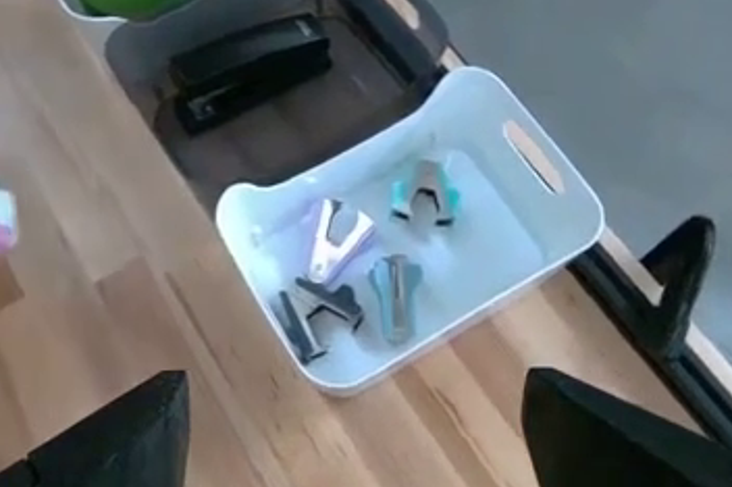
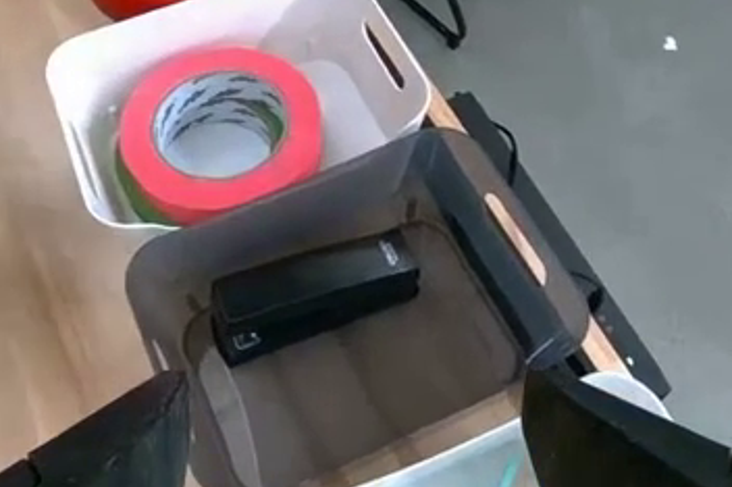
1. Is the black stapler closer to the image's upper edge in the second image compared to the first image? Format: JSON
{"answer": "no"}
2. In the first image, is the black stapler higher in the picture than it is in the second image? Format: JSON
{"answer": "yes"}
